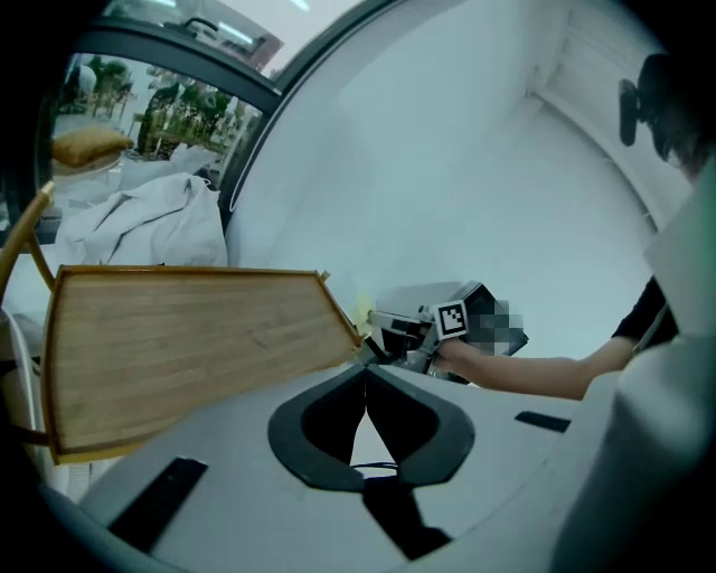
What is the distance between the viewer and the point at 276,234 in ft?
1.866

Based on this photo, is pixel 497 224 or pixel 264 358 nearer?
pixel 264 358

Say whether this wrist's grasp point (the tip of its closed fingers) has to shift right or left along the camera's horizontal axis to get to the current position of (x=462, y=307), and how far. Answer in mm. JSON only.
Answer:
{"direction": "right", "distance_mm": 188}

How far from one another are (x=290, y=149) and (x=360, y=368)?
1.875ft

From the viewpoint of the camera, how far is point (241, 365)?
0.800 ft

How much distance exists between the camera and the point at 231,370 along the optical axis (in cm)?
22.6

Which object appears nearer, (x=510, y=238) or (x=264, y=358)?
(x=264, y=358)

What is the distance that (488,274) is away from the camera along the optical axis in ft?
3.372

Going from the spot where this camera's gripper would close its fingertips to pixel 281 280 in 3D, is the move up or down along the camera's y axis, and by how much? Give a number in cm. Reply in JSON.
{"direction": "up", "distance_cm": 6.6}

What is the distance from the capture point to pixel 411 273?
127.0cm

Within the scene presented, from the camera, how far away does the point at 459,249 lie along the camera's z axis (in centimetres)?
109.6

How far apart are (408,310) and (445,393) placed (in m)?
1.312

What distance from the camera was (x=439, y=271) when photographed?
1.179 m

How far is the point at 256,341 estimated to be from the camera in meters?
0.292

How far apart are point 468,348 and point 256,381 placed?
0.395 metres

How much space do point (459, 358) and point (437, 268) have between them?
3.307ft

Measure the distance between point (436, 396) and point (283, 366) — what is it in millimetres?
321

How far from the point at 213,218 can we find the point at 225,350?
0.404 meters

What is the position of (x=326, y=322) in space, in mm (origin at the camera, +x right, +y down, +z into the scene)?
(-97, 104, 453)

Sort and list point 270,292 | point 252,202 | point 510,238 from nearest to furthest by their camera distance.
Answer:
point 270,292 < point 252,202 < point 510,238

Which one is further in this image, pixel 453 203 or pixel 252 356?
pixel 453 203

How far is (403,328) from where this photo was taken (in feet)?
1.017

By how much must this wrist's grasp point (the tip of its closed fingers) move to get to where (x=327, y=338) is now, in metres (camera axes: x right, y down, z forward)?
(-0.097, 0.085, 0.311)

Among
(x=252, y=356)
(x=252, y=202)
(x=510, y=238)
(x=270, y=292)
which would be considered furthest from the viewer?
(x=510, y=238)

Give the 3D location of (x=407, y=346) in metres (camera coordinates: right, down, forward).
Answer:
(0.091, 0.121, 0.315)

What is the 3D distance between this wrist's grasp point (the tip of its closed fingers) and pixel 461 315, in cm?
26.0

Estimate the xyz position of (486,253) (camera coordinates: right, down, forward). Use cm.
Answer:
(87.1, -22.1, 101.7)
